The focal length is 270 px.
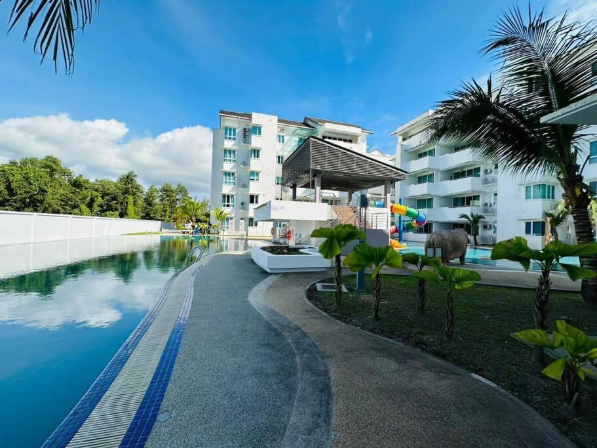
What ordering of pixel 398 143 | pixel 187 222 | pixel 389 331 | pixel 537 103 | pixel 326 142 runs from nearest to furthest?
1. pixel 389 331
2. pixel 537 103
3. pixel 326 142
4. pixel 398 143
5. pixel 187 222

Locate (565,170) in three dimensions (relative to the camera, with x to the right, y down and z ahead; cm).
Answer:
(684, -137, 694)

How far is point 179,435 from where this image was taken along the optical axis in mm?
2344

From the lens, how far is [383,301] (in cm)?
695

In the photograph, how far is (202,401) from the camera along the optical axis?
282 centimetres

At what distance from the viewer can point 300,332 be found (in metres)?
4.77

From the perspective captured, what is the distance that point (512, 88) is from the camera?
7.52 m

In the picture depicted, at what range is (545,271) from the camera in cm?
421

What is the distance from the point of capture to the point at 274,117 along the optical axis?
42.6 metres

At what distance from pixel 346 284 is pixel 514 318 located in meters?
4.48

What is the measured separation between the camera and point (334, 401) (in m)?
2.80

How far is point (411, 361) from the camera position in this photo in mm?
3762

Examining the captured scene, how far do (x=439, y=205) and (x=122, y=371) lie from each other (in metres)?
37.3

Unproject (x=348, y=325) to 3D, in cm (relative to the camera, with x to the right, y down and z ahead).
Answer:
(97, 194, 519)

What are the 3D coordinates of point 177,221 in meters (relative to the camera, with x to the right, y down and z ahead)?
(-23.44, -0.51, 52.72)

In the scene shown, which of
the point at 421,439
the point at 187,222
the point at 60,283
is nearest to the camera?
the point at 421,439

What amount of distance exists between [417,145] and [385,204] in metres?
20.4

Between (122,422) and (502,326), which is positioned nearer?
(122,422)

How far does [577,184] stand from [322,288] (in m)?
7.15

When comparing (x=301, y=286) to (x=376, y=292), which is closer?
(x=376, y=292)

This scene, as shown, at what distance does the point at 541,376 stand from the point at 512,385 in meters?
0.54

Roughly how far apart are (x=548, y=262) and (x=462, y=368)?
2.12 metres
